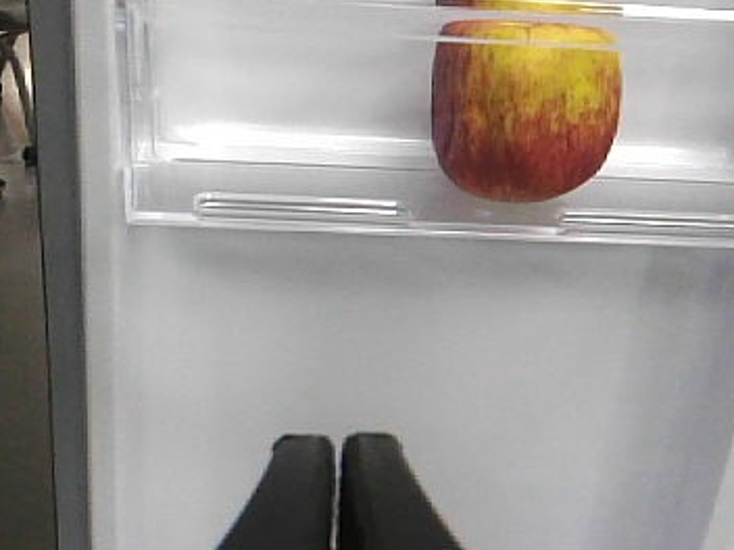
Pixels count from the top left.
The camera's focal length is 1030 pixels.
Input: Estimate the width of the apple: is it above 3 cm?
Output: yes
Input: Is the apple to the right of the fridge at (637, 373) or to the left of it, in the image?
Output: left
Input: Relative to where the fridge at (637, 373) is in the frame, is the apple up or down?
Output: up
